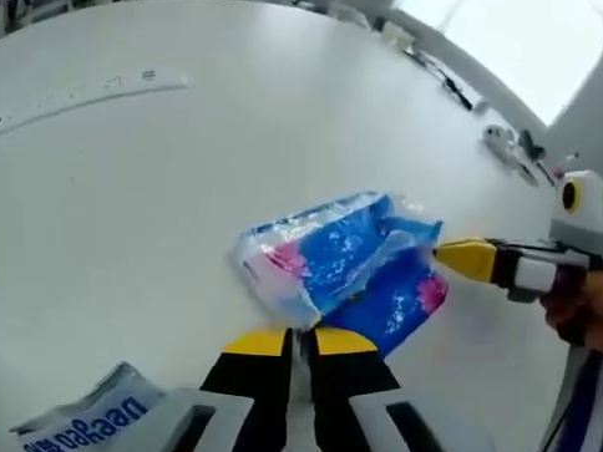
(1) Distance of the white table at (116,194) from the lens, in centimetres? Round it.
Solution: 14cm
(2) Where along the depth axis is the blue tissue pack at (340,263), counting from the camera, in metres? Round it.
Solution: 0.15m
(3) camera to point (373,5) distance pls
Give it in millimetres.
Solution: 1554mm
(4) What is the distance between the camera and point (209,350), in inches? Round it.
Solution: 5in
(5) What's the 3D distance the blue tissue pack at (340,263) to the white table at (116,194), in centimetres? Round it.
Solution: 15cm
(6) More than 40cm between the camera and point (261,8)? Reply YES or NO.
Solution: YES
